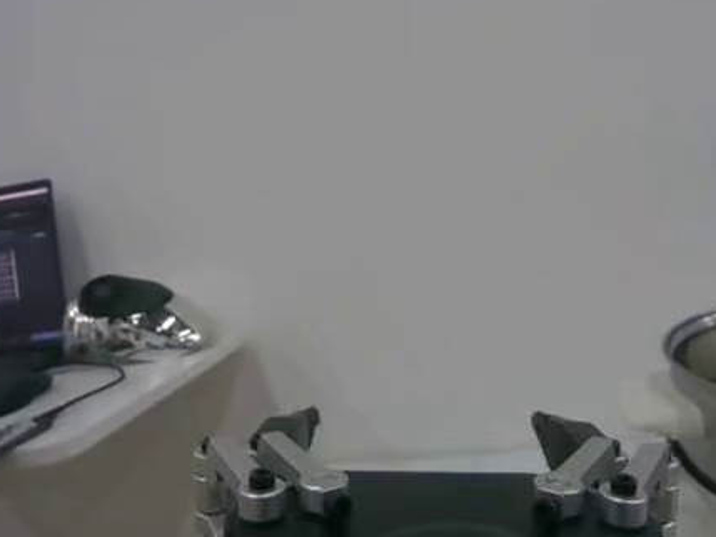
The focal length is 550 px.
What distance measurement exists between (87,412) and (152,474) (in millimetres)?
383

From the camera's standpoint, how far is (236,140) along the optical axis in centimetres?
77.5

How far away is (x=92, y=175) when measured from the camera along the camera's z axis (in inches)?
32.77

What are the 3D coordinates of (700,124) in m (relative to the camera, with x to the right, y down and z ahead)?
(0.415, -0.175, 0.632)

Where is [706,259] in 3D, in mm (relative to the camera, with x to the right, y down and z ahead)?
(435, -12, 645)

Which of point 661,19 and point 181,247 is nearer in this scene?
point 661,19

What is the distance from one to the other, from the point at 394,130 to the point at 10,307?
1.996ft

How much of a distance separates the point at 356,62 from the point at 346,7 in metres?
0.070

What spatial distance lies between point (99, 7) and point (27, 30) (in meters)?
0.119

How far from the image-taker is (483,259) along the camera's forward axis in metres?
0.711

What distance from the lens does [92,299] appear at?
0.746 meters

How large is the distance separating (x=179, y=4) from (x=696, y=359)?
0.761 meters

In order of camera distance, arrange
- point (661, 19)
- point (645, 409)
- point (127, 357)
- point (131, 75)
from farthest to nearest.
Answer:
point (131, 75) > point (127, 357) > point (661, 19) > point (645, 409)

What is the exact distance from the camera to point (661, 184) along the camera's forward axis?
650 mm

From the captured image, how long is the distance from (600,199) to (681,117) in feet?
0.442

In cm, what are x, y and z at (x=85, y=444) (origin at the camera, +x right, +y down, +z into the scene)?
(-23.5, 15.4, 49.3)

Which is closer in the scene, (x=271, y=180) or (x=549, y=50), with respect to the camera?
(x=549, y=50)

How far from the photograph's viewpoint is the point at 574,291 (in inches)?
27.07

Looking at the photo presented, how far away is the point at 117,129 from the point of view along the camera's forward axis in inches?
32.11

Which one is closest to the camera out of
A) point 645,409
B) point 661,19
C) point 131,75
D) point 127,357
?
point 645,409

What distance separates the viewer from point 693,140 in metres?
0.636

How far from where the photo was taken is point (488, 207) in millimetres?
703
